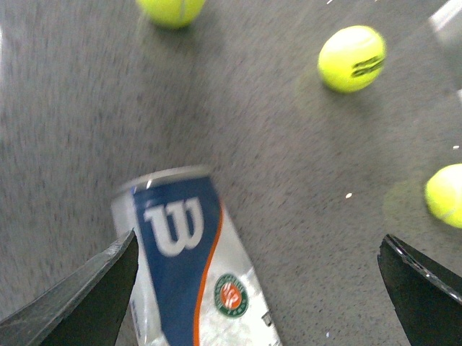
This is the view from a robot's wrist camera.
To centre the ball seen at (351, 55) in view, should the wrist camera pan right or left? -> right
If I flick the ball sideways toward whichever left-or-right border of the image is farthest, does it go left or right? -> left
